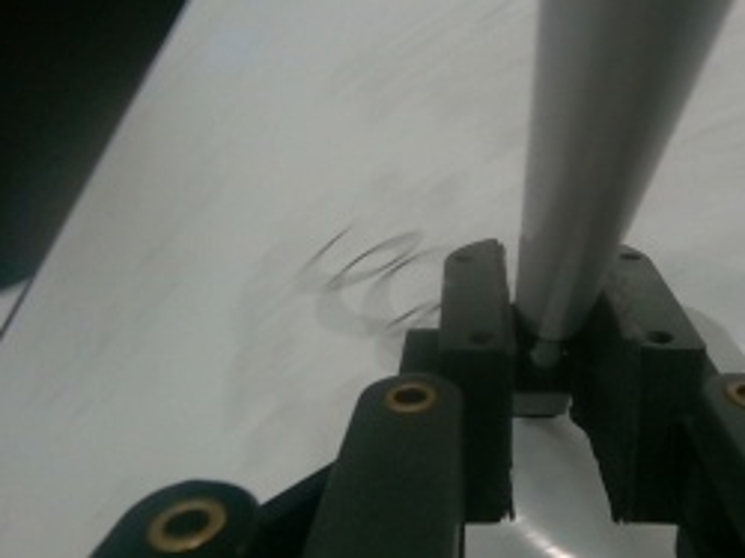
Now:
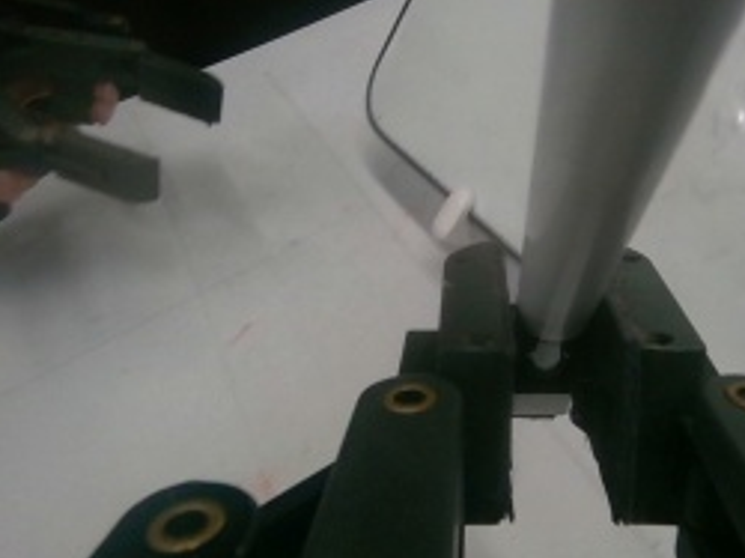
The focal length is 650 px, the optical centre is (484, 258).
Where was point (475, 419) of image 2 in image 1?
on the gripper
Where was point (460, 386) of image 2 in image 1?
on the gripper
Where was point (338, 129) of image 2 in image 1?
out of view
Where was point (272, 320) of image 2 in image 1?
out of view
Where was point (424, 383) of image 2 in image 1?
on the gripper
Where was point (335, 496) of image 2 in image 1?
on the gripper
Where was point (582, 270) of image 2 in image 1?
on the gripper
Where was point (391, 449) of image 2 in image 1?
on the gripper
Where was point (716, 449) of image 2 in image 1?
on the gripper
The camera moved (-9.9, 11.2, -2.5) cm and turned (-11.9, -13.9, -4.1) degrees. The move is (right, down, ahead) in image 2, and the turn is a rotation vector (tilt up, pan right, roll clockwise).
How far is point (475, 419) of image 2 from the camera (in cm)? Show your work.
Same point in image 1: it moves with the camera, so can't triangulate
Depth by eye ≈ 7.7 cm
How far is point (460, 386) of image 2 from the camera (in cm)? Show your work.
Same point in image 1: it moves with the camera, so can't triangulate
Depth by eye ≈ 7.7 cm
